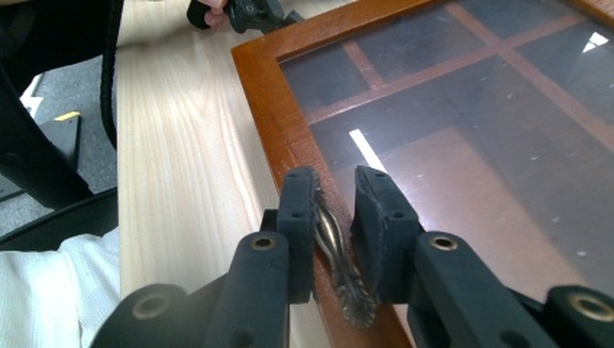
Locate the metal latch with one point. (338, 257)
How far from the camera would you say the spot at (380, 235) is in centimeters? 7.8
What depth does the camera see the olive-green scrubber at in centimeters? Olive-green scrubber not visible
